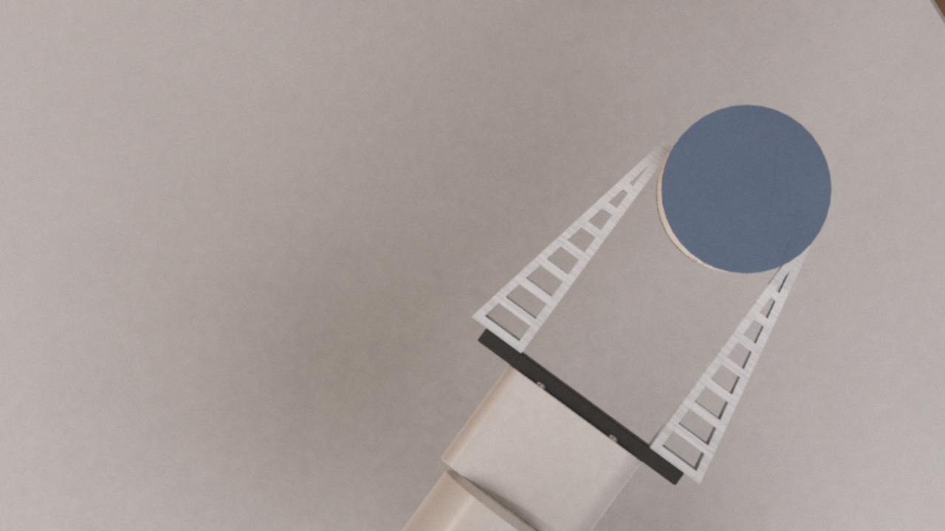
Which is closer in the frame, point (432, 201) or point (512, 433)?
point (512, 433)

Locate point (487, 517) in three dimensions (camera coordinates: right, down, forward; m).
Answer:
(0.006, 0.094, 1.174)

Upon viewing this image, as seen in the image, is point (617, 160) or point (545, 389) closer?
point (545, 389)

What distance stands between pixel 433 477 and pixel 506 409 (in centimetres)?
23.6

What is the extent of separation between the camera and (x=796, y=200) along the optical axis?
3.668 ft

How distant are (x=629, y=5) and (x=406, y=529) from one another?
335mm

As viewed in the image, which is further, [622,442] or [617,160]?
[617,160]

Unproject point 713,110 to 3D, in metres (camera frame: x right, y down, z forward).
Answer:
(0.109, -0.071, 1.423)

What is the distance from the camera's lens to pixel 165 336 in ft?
4.690

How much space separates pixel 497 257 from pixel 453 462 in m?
0.248

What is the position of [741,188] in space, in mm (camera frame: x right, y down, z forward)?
(96, -28, 1119)

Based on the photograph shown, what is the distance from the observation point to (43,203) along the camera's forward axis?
1.437m

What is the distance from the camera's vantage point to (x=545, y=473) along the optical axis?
1187 mm

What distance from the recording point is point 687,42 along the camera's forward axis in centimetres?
142.6

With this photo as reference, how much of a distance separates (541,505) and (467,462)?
0.106ft

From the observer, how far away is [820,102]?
1.421 metres

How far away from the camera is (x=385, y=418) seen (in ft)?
4.662

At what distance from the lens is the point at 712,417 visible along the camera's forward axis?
118.7cm

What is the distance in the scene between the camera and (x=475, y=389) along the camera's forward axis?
1.420m

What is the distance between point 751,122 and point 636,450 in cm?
14.4

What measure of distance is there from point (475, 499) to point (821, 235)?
0.304 m
